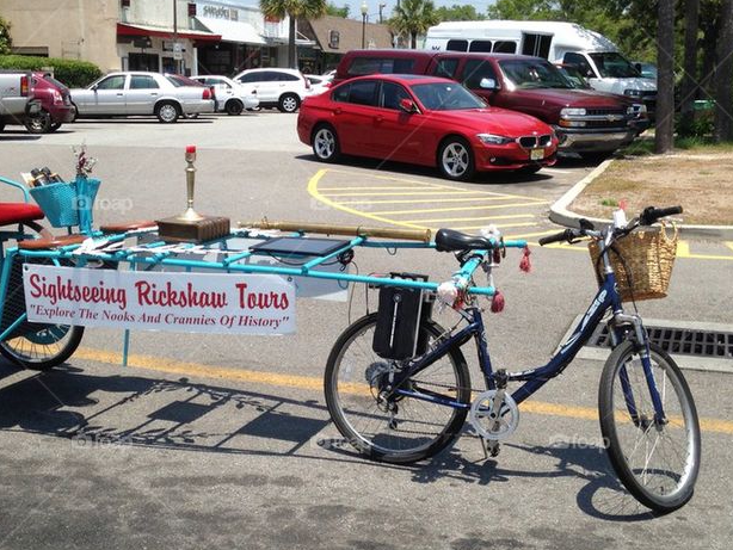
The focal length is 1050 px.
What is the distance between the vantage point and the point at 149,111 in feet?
102

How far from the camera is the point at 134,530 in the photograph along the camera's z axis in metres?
4.37

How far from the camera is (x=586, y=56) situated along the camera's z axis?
930 inches

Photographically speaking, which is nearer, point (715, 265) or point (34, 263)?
point (34, 263)

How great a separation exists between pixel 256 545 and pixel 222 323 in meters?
1.18

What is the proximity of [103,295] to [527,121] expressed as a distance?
40.7 ft

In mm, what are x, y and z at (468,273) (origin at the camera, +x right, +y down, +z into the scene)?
(461, -5, 4785)

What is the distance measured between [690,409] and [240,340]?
3.44 m

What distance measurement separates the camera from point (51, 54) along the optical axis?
43941 millimetres

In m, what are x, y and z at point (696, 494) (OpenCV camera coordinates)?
(1.50, 1.00, 4.85)

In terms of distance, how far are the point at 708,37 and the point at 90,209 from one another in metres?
35.8

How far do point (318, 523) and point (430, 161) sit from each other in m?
12.7

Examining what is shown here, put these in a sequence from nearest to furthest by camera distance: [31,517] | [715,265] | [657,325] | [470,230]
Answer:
[31,517] → [657,325] → [715,265] → [470,230]

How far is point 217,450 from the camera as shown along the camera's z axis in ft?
17.3

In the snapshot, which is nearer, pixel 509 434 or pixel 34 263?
pixel 509 434

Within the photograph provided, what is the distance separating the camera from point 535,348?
23.4 feet

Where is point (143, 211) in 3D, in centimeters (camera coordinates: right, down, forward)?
(-272, -77, 1272)

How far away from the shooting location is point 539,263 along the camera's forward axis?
9.99 meters

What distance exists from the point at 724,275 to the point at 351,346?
5571 millimetres

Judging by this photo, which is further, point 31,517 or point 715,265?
point 715,265

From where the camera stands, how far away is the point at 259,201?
45.6ft

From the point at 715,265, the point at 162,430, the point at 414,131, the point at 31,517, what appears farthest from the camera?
the point at 414,131

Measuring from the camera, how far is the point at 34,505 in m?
4.60
